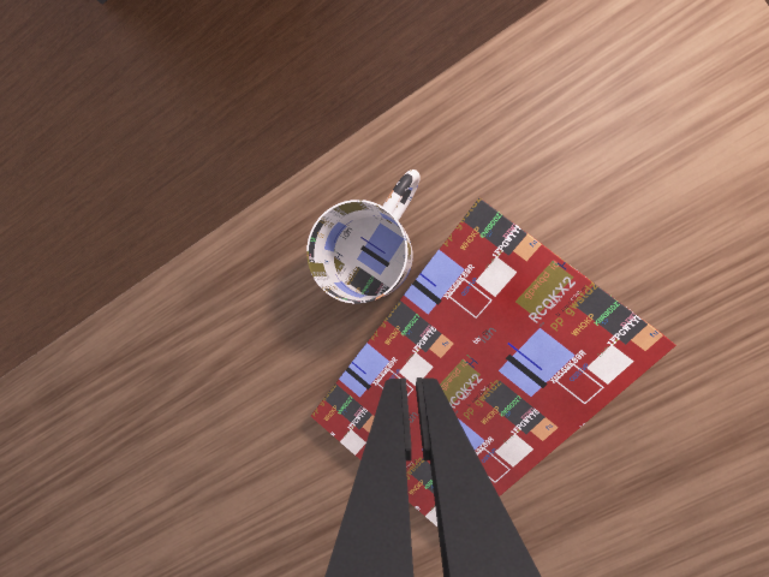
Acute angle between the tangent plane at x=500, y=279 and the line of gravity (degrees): 77°
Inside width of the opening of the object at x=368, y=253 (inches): 3.0 inches
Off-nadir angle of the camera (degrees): 9°
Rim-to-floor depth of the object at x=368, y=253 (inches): 2.5 inches
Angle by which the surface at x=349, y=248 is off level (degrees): 0°
